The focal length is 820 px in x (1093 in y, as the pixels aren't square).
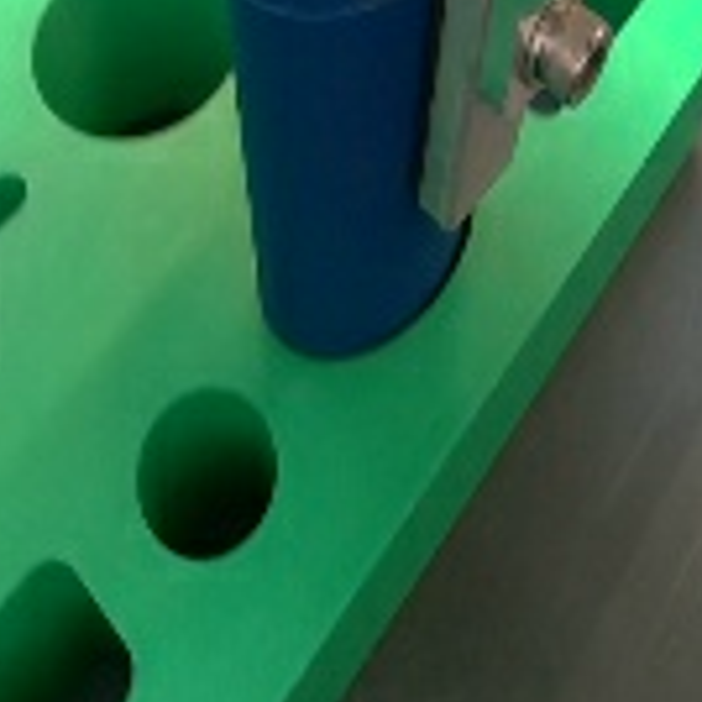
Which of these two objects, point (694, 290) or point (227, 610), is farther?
point (694, 290)

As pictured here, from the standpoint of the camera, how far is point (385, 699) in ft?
0.632

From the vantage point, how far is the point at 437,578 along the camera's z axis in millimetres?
203

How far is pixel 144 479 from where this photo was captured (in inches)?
6.39

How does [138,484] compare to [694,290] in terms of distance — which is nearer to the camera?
[138,484]

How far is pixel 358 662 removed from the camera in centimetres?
18.7

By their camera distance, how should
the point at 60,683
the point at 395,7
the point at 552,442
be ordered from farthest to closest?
the point at 552,442 > the point at 60,683 > the point at 395,7

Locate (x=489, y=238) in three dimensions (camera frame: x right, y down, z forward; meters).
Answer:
(0.030, -0.019, 0.181)

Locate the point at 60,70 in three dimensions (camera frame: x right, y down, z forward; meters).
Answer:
(-0.080, -0.058, 0.218)

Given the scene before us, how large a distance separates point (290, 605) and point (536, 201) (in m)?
0.086

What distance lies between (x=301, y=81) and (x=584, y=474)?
129 millimetres

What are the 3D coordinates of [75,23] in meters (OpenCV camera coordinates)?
(-0.076, -0.068, 0.219)

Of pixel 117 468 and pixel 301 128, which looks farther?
pixel 117 468

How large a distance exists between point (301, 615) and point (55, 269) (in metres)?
0.078

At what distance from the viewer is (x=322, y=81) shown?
0.379 ft

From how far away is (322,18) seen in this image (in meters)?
0.108

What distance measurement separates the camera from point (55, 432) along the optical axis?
0.162m

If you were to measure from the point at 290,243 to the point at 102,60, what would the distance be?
0.392ft

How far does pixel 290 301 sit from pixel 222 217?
0.113 feet

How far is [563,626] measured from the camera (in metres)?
0.200

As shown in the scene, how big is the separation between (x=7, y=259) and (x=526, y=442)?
0.431 ft

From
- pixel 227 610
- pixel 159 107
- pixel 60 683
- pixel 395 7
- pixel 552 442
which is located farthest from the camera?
pixel 159 107

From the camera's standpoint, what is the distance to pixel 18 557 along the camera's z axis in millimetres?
152
